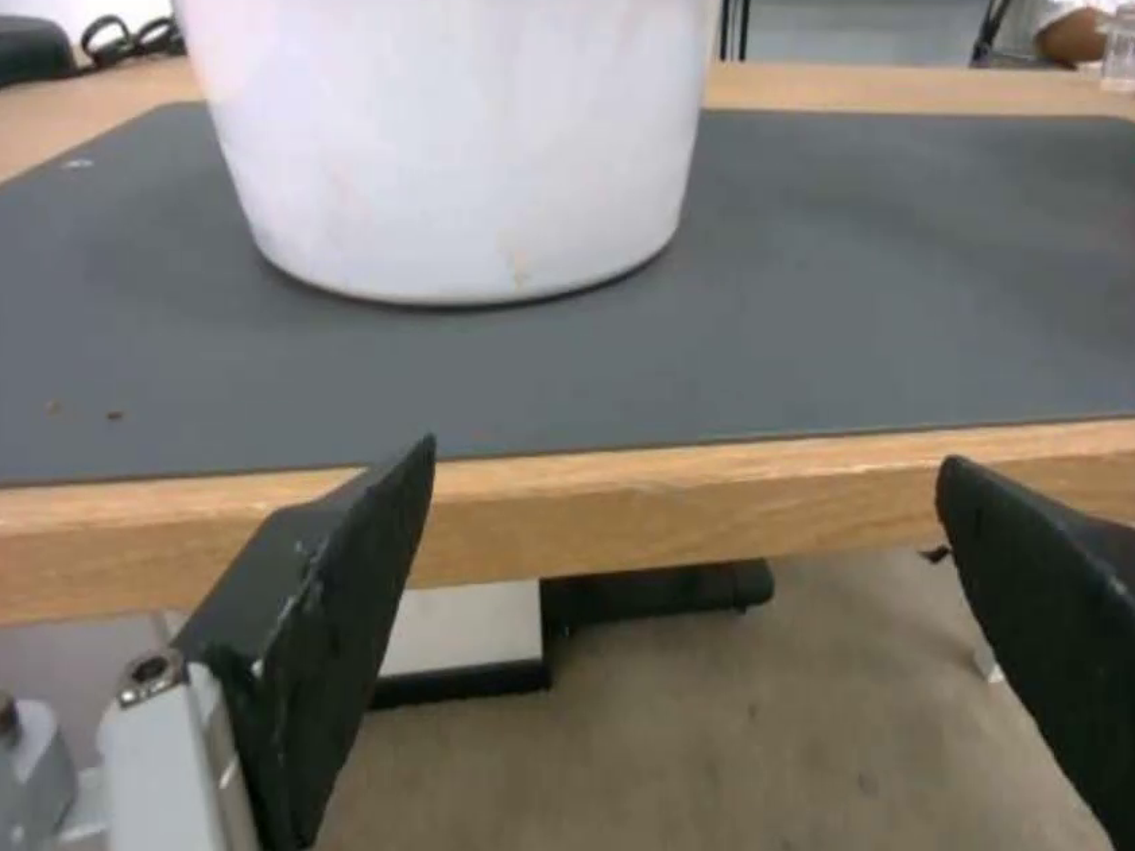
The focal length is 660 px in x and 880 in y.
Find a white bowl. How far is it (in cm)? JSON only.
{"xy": [458, 139], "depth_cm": 22.1}
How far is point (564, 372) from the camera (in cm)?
22.4
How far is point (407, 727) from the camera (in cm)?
109.4
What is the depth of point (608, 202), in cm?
25.8
